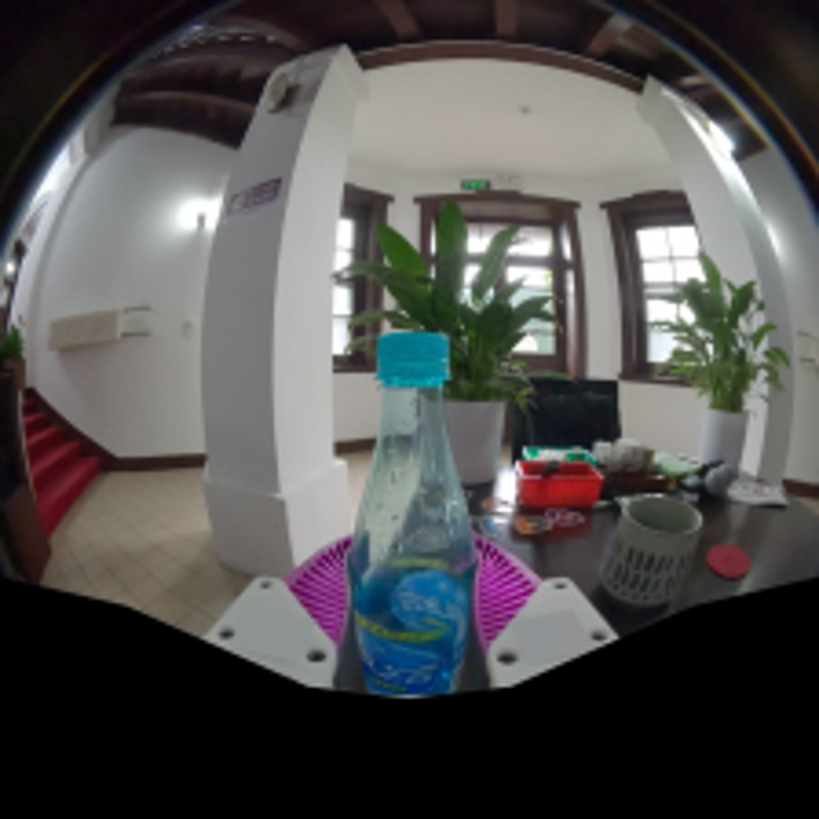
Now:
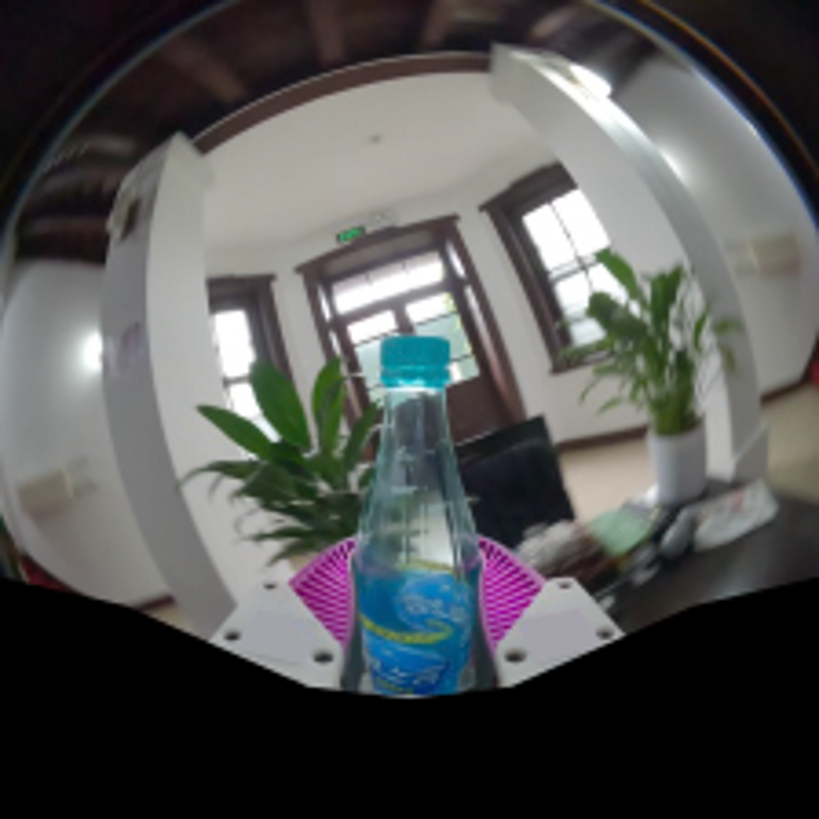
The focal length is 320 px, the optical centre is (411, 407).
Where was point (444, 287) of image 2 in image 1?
[548, 263]
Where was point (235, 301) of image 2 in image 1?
[349, 209]
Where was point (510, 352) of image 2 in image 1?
[589, 343]
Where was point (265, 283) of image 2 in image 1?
[382, 202]
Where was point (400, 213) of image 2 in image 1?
[527, 183]
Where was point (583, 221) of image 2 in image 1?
[688, 254]
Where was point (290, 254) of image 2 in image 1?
[414, 183]
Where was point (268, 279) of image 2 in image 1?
[387, 200]
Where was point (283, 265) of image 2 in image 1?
[404, 191]
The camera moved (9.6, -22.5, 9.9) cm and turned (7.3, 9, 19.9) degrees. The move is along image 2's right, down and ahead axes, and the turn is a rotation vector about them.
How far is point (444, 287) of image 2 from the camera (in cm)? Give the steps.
Match in image 1: (548, 263)
Lens distortion: too large to triangulate
Estimated depth ≈ 348.2 cm
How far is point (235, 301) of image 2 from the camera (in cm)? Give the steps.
Match in image 1: (349, 209)
Lens distortion: too large to triangulate
Estimated depth ≈ 310.5 cm
